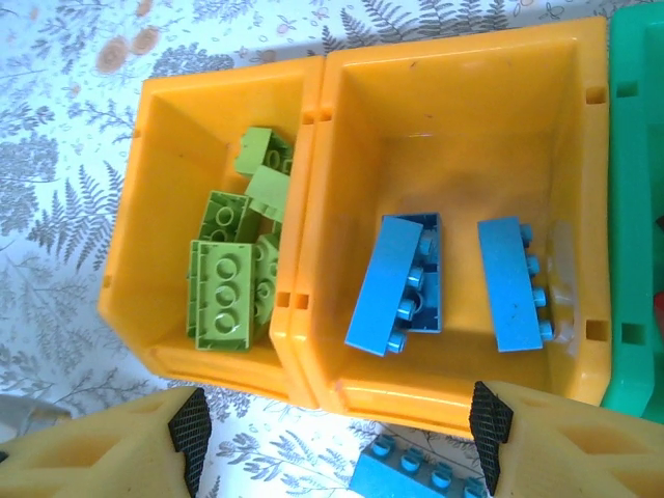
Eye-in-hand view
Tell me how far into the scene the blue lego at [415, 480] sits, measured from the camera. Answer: 0.193 meters
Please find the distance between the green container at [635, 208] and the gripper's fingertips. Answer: 0.124 meters
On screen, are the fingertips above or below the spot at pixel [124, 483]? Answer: above
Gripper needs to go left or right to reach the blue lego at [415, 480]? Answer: right
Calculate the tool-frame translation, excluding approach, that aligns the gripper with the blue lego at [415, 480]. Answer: right: 0.038 meters, then down: 0.111 meters
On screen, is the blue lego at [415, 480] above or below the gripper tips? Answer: below
